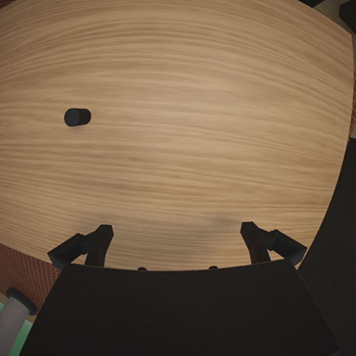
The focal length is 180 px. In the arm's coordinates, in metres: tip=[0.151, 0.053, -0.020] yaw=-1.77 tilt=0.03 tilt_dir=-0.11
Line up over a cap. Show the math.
Cap: pixel (77, 117)
Spot straight below the gripper: (176, 204)
Offset right in the image ≈ -0.077 m
Offset up in the image ≈ 0.088 m
Image right, in the arm's axes = (cos(yaw), sin(yaw)) = (cos(-1.77), sin(-1.77)) = (-0.198, -0.980)
Image up, in the arm's axes = (-sin(yaw), cos(yaw)) = (0.980, -0.198)
Move = offset right × image right + offset up × image up = -0.077 × (-0.198, -0.980) + 0.088 × (0.980, -0.198) = (0.101, 0.058) m
Target = tip + move = (0.151, 0.053) + (0.101, 0.058) = (0.252, 0.111) m
Distance to move = √(0.101² + 0.058²) = 0.116 m
Already lined up (within 0.02 m)? 0.116 ≥ 0.02, so no
